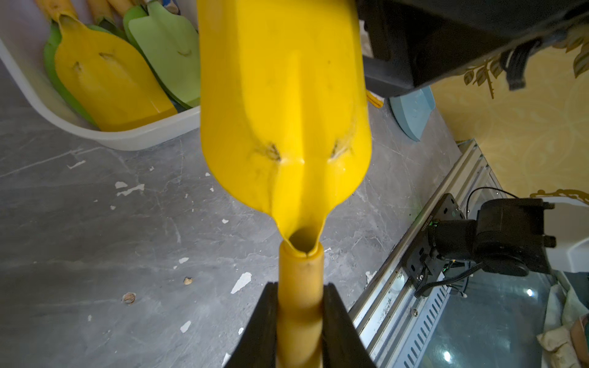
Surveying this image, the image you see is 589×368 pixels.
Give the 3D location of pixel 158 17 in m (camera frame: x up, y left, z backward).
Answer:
(0.146, 0.132, -0.198)

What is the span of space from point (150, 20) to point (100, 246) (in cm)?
20.4

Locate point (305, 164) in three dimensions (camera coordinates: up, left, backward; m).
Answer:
(0.004, -0.003, -0.067)

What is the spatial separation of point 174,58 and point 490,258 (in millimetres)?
456

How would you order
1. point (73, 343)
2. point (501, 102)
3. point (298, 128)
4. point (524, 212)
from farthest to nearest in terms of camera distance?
point (501, 102)
point (524, 212)
point (73, 343)
point (298, 128)

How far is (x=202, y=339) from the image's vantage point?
0.689ft

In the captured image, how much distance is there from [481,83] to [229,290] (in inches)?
25.36

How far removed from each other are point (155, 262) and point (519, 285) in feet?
2.460

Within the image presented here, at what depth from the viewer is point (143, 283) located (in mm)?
199

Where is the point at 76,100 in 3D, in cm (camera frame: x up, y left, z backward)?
(6.6, 19.5, -18.3)

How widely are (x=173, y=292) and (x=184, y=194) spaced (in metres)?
0.094

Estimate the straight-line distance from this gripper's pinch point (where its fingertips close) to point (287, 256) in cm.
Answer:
3.4

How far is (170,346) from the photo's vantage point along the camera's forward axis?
198 mm

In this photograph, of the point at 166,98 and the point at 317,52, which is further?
the point at 166,98

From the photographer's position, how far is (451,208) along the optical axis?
0.414 meters

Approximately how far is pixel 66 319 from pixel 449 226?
0.496 meters

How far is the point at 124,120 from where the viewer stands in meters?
0.193

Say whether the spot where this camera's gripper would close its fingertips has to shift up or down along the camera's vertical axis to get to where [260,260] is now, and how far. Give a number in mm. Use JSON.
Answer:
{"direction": "down", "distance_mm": 43}

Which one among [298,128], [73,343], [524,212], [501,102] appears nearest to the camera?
[298,128]

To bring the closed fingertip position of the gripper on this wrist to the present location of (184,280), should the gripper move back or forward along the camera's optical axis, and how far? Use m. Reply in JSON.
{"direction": "forward", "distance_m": 0.118}

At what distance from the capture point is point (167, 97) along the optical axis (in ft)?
0.690

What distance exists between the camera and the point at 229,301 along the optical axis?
0.744ft

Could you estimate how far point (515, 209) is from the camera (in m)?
0.275

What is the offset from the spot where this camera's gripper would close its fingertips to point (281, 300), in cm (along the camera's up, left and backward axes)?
(0.8, 0.5, 2.0)

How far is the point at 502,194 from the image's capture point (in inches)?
20.95

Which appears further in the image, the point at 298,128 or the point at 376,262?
the point at 376,262

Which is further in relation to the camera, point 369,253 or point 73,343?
point 369,253
